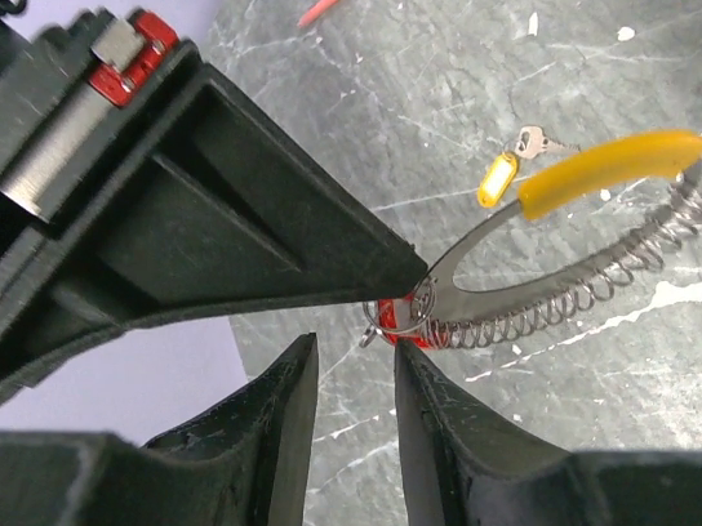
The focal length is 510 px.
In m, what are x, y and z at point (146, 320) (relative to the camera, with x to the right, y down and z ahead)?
(-0.051, 0.014, 0.125)

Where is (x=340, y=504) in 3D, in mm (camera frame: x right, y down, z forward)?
(-14, 301, 614)

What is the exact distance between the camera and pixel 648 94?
0.331 meters

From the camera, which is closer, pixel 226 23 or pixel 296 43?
pixel 296 43

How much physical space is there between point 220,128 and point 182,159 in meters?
0.012

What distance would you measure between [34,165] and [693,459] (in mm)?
119

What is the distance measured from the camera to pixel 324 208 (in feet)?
0.454

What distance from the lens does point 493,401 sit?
43.7 cm

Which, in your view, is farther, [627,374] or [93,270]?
[627,374]

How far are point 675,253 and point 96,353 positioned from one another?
2.172ft

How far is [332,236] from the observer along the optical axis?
0.140m

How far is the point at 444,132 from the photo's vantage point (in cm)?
45.5

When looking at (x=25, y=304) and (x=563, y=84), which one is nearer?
(x=25, y=304)

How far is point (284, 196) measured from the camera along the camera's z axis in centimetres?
13.6

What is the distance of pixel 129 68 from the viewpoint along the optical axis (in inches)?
4.19

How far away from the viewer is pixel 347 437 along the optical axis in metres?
0.593

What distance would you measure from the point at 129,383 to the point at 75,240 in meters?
0.633

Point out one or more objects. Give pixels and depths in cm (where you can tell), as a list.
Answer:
- curved yellow tag (609, 166)
- brass-yellow key (501, 178): 41.2 cm
- keyring (555, 301)
